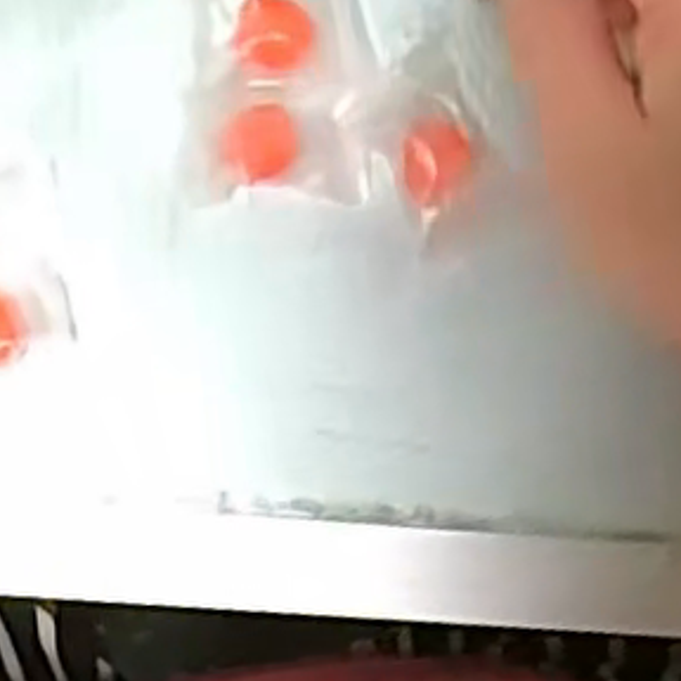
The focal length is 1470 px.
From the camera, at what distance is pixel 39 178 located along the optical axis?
1.248 ft

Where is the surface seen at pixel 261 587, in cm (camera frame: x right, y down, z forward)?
(-2.1, 6.5, 38.2)

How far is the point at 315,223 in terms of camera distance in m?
0.388

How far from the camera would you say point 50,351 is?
0.376m

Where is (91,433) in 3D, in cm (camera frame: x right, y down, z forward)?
(-6.4, 2.4, 37.6)

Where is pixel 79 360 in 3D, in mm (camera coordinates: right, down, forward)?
(-67, 5, 378)

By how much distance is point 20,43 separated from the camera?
0.386 meters

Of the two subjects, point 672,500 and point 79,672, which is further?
point 79,672

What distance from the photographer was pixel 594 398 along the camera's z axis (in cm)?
39.0

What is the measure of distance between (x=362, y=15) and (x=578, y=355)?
107 millimetres

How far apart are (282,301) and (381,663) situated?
11.6 centimetres

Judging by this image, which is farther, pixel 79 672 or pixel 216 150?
pixel 79 672

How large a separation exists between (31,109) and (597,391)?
165mm

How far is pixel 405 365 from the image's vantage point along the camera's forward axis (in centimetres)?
39.1

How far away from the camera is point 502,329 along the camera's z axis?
39.2 cm

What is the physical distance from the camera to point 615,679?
0.470 meters

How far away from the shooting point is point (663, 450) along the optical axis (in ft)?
1.268

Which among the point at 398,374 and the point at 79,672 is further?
the point at 79,672

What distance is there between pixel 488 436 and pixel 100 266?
0.111 meters

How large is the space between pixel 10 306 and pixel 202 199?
5.6 cm
